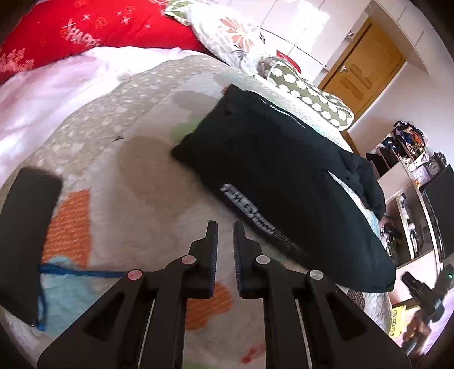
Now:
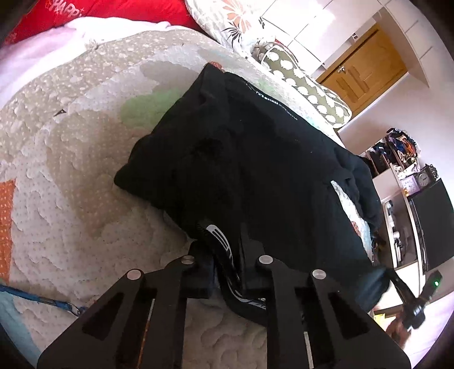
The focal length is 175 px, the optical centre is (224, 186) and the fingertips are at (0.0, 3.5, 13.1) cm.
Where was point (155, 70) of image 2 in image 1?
[185, 100]
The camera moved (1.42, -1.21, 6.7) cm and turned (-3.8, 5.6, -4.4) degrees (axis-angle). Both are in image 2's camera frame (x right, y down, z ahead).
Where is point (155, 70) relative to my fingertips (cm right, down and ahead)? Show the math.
In image 1: (185, 100)
Lens distortion: too large to triangulate
Depth ≈ 19.7 cm
Right of the camera ≈ -9.9 cm
Down from the camera ≈ -16.5 cm
Offset = (right, down, depth) - fingertips = (-9.9, -16.5, 19.7) - (0.0, 3.5, 13.1) = (-9.9, -20.0, 6.6) cm
Between the fingers? no
